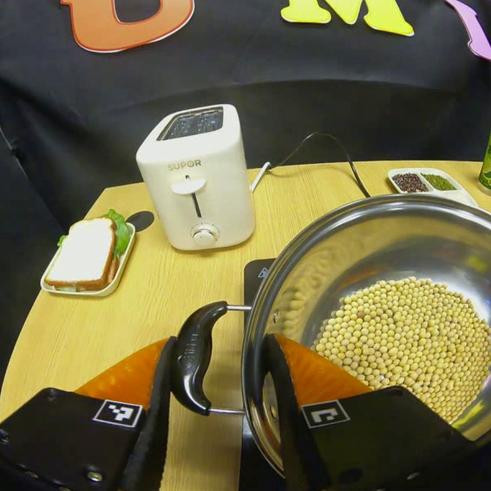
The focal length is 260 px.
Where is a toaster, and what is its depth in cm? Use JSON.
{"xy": [190, 151], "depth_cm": 24.1}
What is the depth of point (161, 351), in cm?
12.3
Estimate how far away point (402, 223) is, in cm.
18.4
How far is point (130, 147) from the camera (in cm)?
52.9
